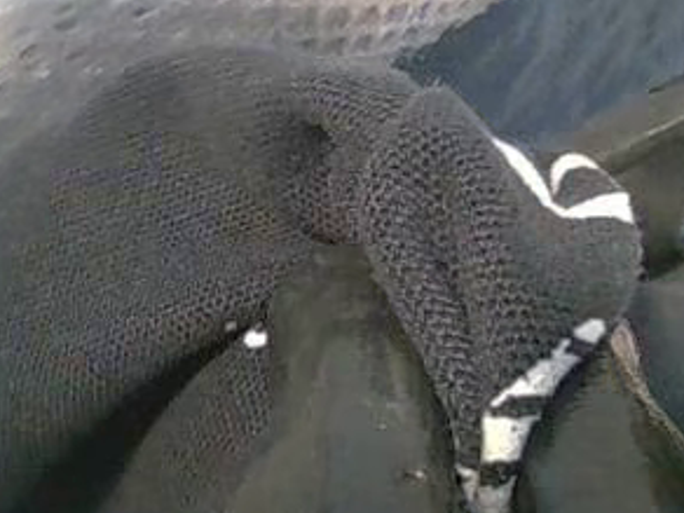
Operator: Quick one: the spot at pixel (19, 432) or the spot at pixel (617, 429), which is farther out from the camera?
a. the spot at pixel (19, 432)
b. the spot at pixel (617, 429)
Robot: a. the spot at pixel (19, 432)
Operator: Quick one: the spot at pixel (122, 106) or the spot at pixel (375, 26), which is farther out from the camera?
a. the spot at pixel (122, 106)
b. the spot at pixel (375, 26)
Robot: b. the spot at pixel (375, 26)
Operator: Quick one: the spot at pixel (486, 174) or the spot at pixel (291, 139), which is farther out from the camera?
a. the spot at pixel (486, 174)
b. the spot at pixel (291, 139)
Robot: b. the spot at pixel (291, 139)
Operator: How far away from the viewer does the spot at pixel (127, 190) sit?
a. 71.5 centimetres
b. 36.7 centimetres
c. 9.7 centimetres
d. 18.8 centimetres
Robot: c. 9.7 centimetres
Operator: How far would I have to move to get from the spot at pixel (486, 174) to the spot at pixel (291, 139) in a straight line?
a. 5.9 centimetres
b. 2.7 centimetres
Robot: b. 2.7 centimetres
